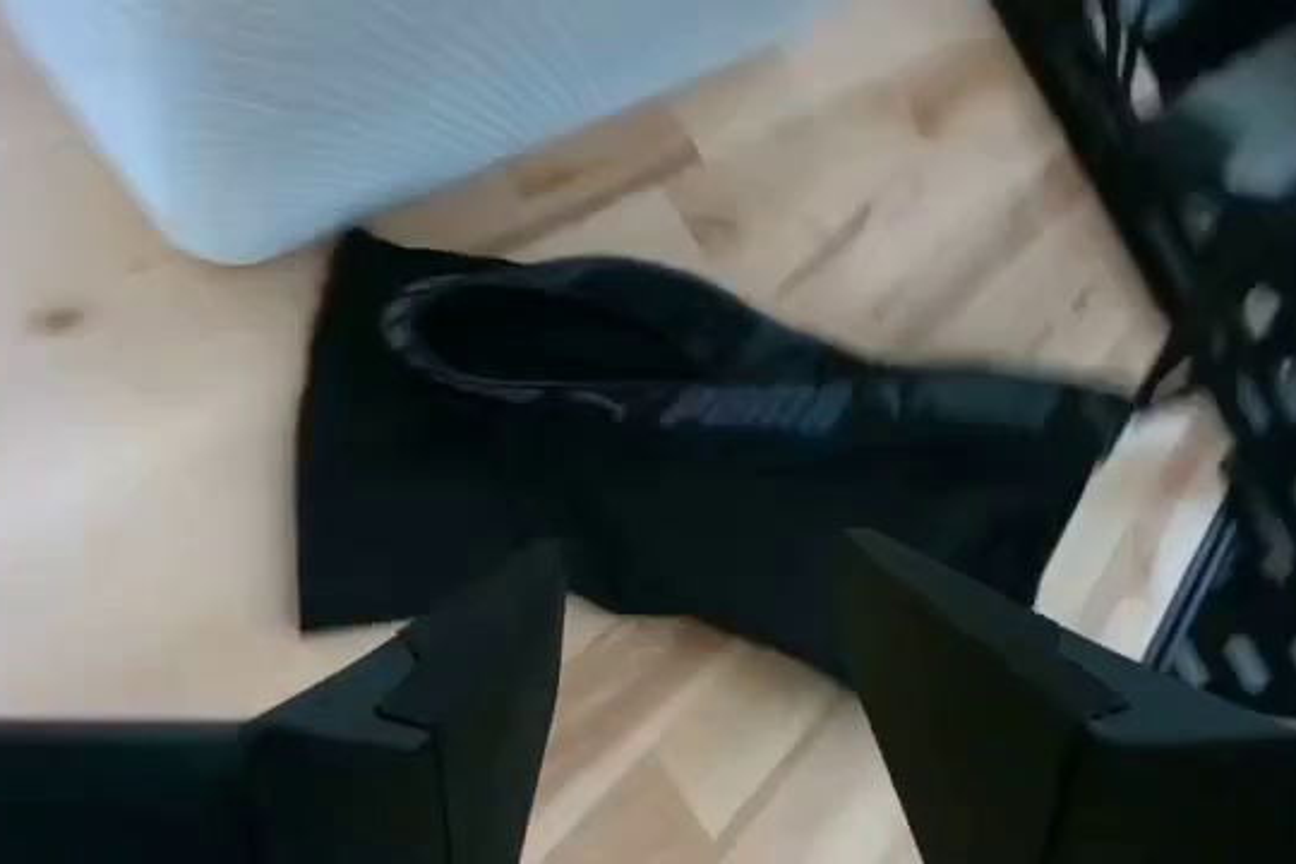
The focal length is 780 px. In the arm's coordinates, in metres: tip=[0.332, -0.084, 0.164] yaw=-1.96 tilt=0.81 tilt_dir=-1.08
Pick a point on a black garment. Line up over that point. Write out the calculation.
Black garment: at (570, 399)
Going straight down, the gripper lands at: (362, 611)
Gap right in the image ≈ 0.065 m
Gap up in the image ≈ 0.077 m
Image right, in the arm's axes = (cos(yaw), sin(yaw)) = (cos(-1.96), sin(-1.96)) = (-0.379, -0.925)
Image up, in the arm's axes = (-sin(yaw), cos(yaw)) = (0.925, -0.379)
Move = gap right · image right + gap up · image up = 0.065 · (-0.379, -0.925) + 0.077 · (0.925, -0.379) = (0.047, -0.089) m
New position = tip + move = (0.332, -0.084) + (0.047, -0.089) = (0.379, -0.173) m
Length of the move = √(0.047² + (-0.089)²) = 0.101 m
Lined up already (within 0.02 m)? 0.101 ≥ 0.02, so no
